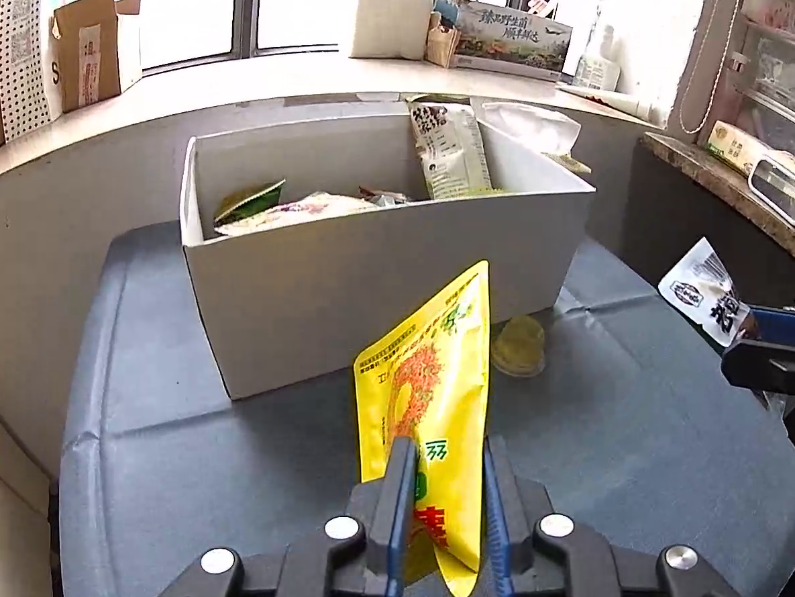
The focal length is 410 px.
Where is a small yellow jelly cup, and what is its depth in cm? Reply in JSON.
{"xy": [518, 347], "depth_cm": 30.4}
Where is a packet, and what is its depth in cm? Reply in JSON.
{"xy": [701, 287], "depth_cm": 15.5}
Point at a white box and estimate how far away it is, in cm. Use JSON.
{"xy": [389, 287], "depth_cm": 25.4}
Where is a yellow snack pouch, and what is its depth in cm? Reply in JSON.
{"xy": [429, 360], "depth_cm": 13.8}
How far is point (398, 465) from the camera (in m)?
0.104
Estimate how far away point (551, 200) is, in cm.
27.3
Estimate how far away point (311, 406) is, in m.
0.257
